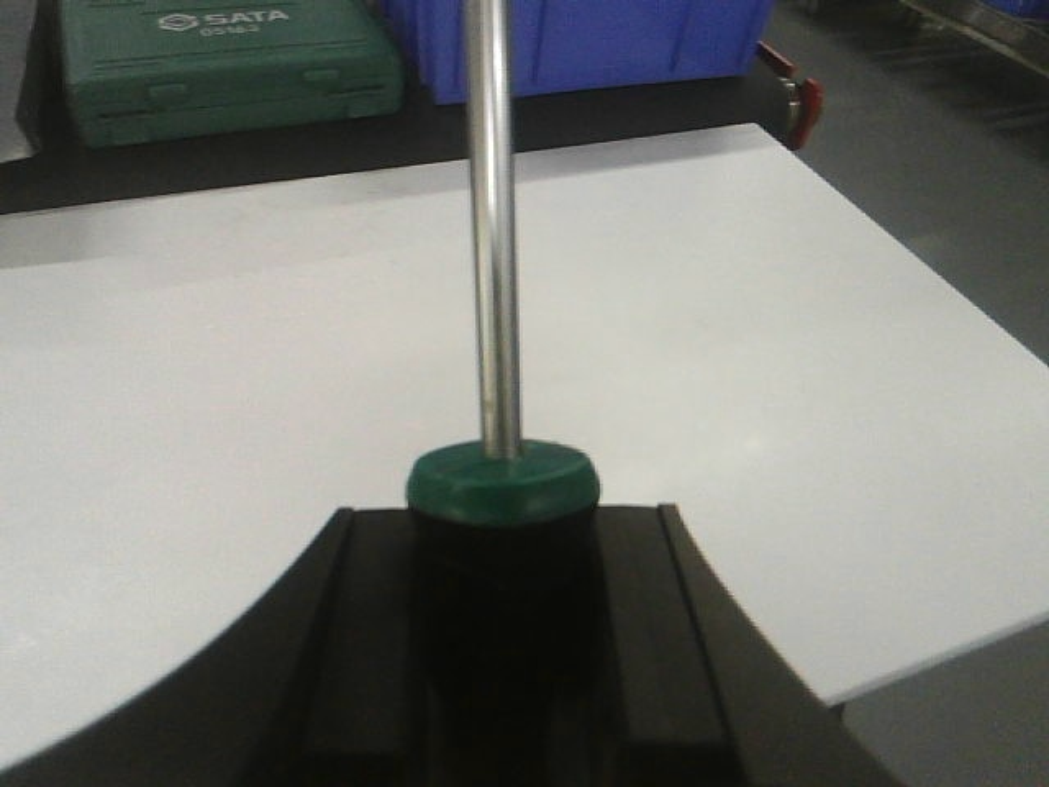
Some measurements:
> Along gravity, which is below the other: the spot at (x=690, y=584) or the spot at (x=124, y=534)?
the spot at (x=124, y=534)
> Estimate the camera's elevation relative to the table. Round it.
approximately 19 in
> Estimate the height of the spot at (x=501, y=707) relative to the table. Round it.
approximately 15 in
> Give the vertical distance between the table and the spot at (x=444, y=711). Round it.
approximately 16 in
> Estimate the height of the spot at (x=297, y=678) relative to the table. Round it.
approximately 16 in
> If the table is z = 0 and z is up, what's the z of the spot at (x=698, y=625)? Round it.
approximately 16 in
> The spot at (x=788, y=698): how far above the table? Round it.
approximately 16 in
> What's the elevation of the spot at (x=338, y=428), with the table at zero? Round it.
approximately 0 in
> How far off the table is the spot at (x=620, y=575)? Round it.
approximately 16 in
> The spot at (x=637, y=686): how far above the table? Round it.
approximately 16 in
